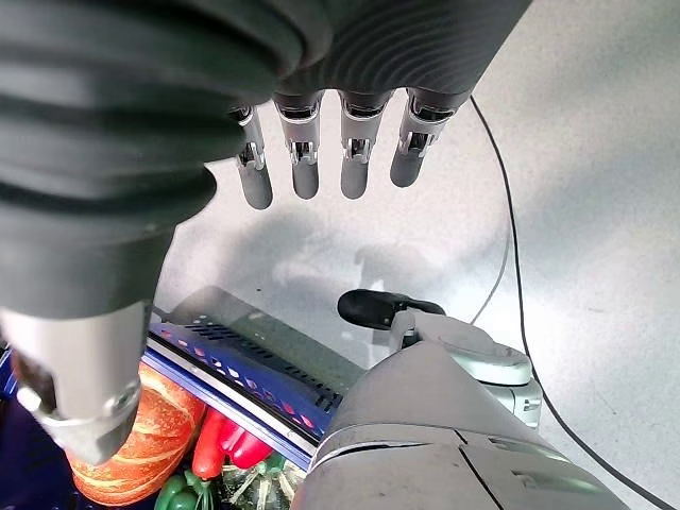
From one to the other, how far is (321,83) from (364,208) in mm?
586

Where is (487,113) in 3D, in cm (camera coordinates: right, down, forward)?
(28.0, -26.9, 57.8)

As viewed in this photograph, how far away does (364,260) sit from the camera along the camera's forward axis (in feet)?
2.15

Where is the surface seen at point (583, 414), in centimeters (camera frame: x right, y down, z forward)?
(44.3, 24.5, 57.3)

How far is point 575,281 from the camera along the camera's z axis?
562 millimetres

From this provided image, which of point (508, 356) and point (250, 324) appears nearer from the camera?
point (508, 356)

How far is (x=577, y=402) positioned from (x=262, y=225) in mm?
653

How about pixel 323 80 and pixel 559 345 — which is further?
pixel 559 345

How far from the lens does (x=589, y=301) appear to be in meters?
0.56

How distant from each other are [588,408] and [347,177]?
2.101 ft

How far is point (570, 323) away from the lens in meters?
0.57

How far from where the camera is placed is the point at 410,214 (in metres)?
0.64

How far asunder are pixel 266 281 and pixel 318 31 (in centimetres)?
64.5

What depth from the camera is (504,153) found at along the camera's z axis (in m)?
0.57

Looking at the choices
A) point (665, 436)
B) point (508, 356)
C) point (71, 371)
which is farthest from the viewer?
point (665, 436)

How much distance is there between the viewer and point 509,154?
1.884ft

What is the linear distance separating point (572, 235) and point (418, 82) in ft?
2.01

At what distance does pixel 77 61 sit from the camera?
3.5 centimetres

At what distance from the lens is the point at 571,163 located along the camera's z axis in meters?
0.56

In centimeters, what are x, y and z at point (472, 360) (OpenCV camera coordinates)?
(12.1, 7.3, 27.4)

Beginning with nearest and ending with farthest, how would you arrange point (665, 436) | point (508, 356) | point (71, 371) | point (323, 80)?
point (71, 371)
point (323, 80)
point (508, 356)
point (665, 436)

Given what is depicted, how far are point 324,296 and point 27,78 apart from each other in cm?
63.9

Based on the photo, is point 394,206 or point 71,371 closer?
point 71,371
